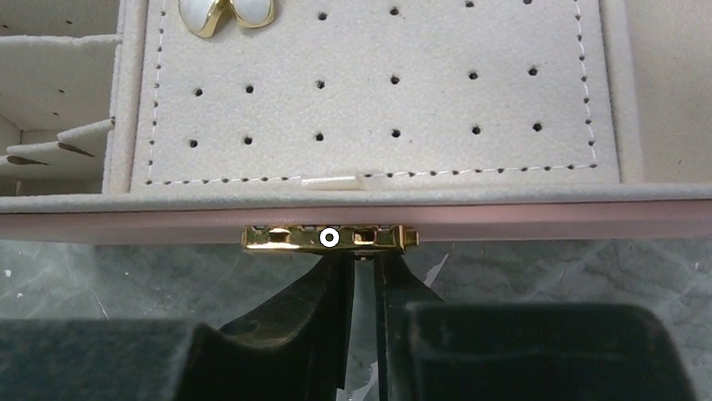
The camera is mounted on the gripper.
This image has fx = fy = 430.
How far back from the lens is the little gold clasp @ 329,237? Looks like 0.094 metres.
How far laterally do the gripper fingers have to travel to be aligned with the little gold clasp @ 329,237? It comes to 0.005 metres to the left.
